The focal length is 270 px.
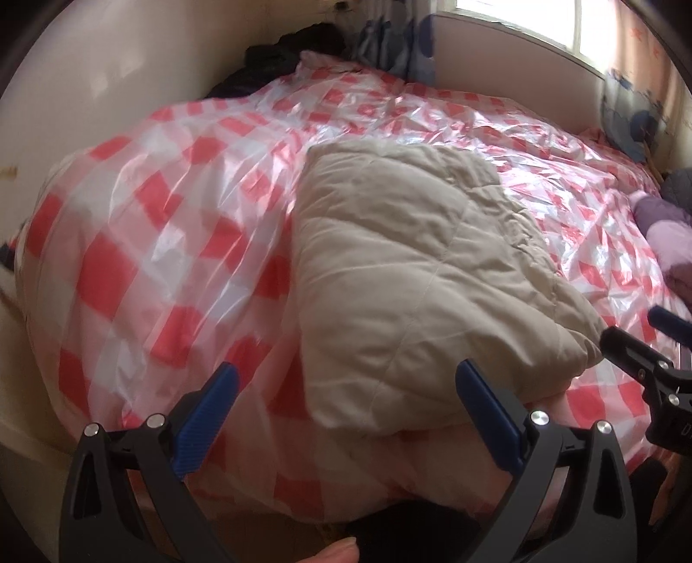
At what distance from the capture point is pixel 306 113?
0.614m

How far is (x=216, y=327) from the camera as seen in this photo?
21.2 cm

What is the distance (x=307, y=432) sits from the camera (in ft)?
0.635

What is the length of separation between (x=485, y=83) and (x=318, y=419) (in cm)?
126.5

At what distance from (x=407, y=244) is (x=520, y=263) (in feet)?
0.332

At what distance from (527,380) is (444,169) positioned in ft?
0.651

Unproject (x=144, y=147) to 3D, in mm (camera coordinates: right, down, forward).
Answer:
(-228, -161, 203)

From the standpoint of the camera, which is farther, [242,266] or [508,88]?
[508,88]

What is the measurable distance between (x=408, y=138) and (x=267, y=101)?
0.388m

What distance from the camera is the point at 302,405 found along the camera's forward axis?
0.680ft

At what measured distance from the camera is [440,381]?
0.129 meters

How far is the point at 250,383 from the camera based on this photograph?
0.203 meters

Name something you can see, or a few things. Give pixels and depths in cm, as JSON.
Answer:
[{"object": "folded beige quilted jacket", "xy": [410, 268], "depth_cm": 16.2}]

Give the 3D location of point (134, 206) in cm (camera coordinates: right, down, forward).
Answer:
(-20.2, -7.9, 18.4)

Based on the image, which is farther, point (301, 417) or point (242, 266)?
point (242, 266)

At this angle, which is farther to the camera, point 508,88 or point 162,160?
point 508,88

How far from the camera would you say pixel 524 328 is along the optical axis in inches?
5.27

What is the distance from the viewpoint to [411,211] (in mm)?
187
